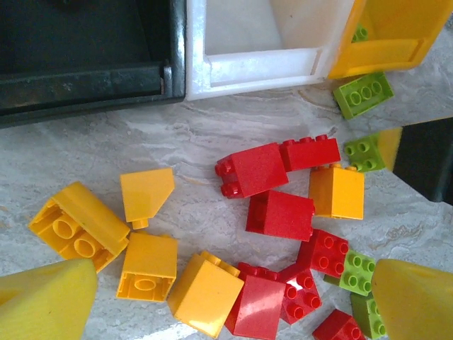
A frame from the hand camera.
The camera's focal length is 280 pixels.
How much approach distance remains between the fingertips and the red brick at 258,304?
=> About 5.9 centimetres
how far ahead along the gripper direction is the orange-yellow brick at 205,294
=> About 5.4 centimetres
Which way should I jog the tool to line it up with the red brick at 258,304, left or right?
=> Right
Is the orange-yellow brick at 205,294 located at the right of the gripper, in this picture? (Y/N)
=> N
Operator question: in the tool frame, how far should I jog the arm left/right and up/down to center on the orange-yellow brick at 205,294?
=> 1.7 centimetres left, then 7.2 centimetres down
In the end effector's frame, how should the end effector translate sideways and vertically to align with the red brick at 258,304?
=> 1.7 centimetres right, then 8.8 centimetres down
